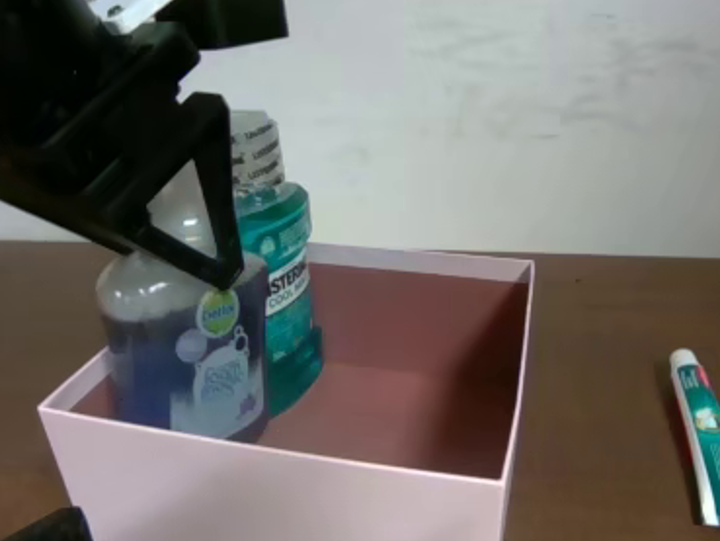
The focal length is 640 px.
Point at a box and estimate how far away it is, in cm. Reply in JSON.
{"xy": [336, 518], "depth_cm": 24.3}
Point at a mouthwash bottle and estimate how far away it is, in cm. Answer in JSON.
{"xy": [272, 202], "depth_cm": 34.6}
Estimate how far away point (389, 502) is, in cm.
23.2
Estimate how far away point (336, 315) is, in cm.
42.6
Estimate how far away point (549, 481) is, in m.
0.349
